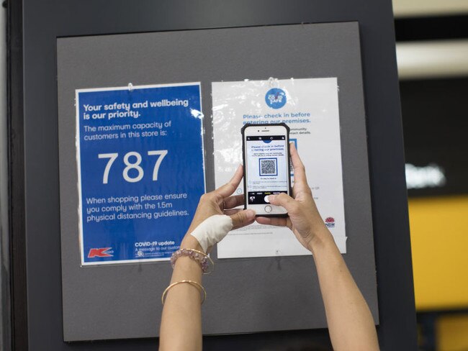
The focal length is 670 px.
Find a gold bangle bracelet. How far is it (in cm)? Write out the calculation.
Pixel: (187, 282)
Edge pixels: (163, 292), (204, 288)
Span in the image = √((204 - 163)² + (292 - 288)²) = 41 px
Real span ≈ 5.7 cm
Distance = focal length · real span / span in the image = 670 · 5.7 / 41 = 93.1 cm
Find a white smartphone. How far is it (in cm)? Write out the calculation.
Pixel: (266, 166)
Edge pixels: (265, 215), (266, 124)
Span in the image = √((266 - 265)² + (215 - 124)²) = 91 px
Real span ≈ 14.2 cm
Distance = focal length · real span / span in the image = 670 · 14.2 / 91 = 104.5 cm
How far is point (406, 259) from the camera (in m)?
1.16
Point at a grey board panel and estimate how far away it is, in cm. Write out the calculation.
Pixel: (232, 277)
Edge pixels: (156, 335), (260, 26)
Span in the image = √((260 - 156)² + (335 - 26)²) = 326 px
Real span ≈ 56.3 cm
Distance = focal length · real span / span in the image = 670 · 56.3 / 326 = 115.7 cm
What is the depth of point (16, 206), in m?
1.21
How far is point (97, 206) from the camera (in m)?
1.15
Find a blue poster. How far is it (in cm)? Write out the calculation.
Pixel: (138, 170)
Edge pixels: (124, 261), (150, 85)
Span in the image = √((150 - 124)² + (261 - 85)²) = 178 px
Real span ≈ 30.7 cm
Distance = focal length · real span / span in the image = 670 · 30.7 / 178 = 115.6 cm
